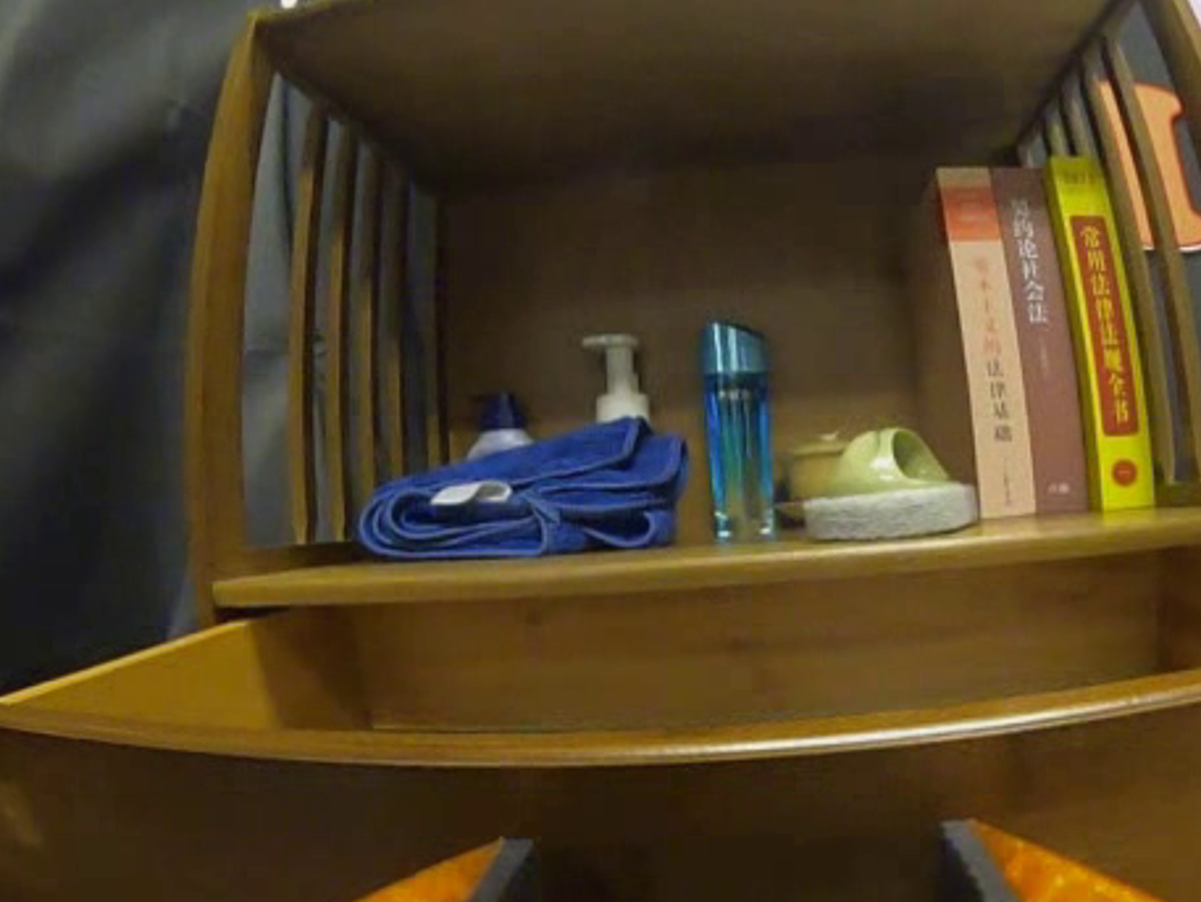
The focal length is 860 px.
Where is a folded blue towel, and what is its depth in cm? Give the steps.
Pixel: (524, 495)
Edges: (363, 505), (680, 479)
Span in the image = √((680 − 363)² + (505 − 479)²) = 318 px
Actual span ≈ 20.1 cm
Distance from the camera = focal length × actual span / span in the image = 860 × 20.1 / 318 = 54.4 cm
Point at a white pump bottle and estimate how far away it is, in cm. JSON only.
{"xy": [616, 379], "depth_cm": 71.9}
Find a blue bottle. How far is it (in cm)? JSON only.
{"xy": [734, 429], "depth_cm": 69.9}
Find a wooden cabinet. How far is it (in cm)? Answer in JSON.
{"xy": [750, 324], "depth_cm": 74.5}
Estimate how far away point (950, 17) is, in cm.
48.7
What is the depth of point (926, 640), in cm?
46.5
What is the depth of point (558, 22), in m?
0.47
